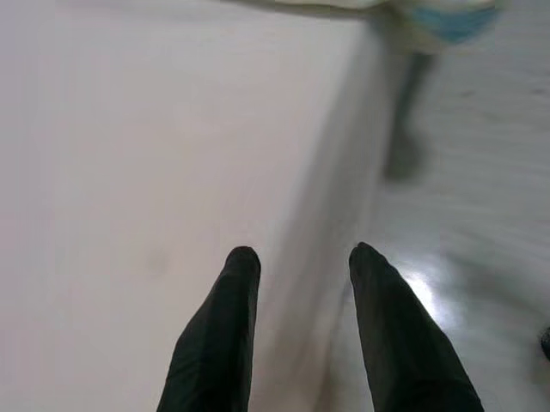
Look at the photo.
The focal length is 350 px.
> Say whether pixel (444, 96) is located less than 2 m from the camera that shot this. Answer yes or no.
yes
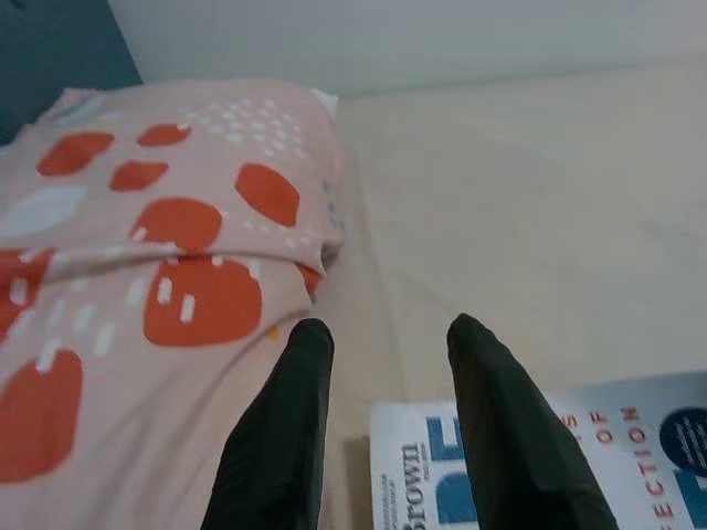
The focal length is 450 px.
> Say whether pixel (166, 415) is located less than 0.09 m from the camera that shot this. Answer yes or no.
no
